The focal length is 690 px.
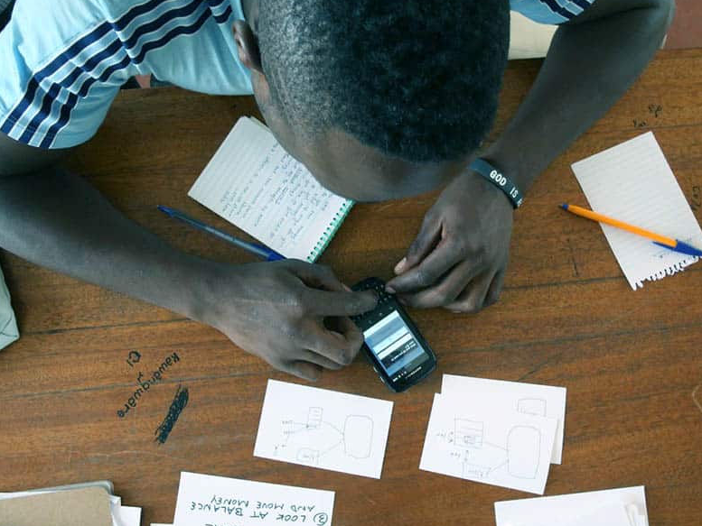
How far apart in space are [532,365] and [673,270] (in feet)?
0.74

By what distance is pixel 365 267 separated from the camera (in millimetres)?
883

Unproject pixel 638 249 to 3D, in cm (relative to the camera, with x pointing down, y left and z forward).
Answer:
(-2, -37, 88)

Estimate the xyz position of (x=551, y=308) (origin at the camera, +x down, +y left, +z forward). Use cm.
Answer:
(6, -25, 87)

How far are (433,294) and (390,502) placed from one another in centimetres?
25

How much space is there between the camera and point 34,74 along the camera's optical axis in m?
0.68

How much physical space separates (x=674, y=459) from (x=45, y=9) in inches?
33.6

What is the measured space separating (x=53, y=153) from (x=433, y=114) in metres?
0.50

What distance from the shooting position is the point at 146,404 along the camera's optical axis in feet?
2.78

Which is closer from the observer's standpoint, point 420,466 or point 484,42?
point 484,42

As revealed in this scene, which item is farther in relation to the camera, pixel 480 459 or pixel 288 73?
pixel 480 459

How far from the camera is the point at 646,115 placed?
2.99ft

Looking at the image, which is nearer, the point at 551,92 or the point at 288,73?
the point at 288,73

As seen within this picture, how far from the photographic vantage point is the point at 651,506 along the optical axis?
2.73 ft

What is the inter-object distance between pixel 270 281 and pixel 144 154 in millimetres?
248

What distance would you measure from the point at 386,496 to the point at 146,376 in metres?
0.32

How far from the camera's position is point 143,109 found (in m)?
0.90

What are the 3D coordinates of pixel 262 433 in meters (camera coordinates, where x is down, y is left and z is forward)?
(0.20, 0.10, 0.84)

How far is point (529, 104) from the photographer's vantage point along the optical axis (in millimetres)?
877

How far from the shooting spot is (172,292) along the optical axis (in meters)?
0.83

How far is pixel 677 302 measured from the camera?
871mm
